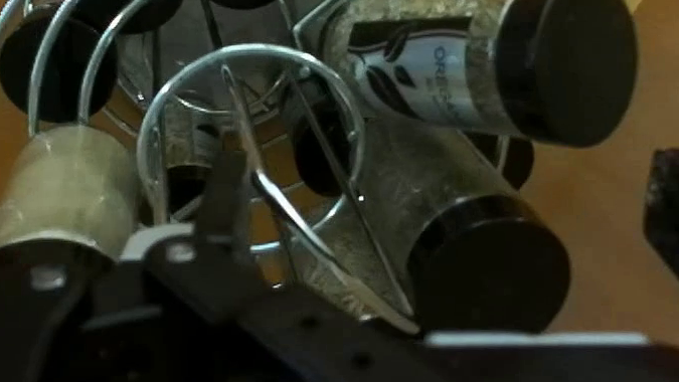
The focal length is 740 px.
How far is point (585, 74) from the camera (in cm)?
17.1
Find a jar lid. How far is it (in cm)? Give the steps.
Position in the image: (487, 265)
Opposite edges: (407, 262), (568, 264)
Size in the image = √((568 - 407)² + (264 - 262)²) = 161 px
True size ≈ 4.1 cm
Depth = focal length · true size / size in the image = 740 · 4.1 / 161 = 18.8 cm
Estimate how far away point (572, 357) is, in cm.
9.3
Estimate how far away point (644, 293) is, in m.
0.301
